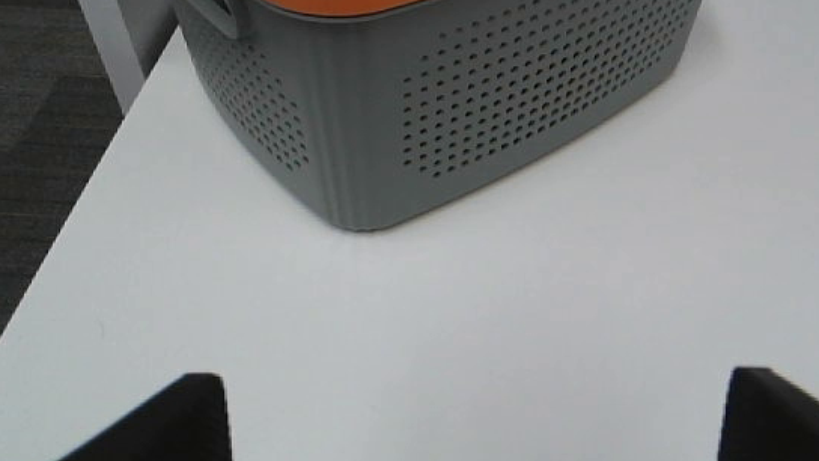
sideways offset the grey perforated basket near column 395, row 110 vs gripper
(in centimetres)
Left by 3.8cm
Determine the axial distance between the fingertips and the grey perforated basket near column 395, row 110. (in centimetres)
Approx. 29.2cm
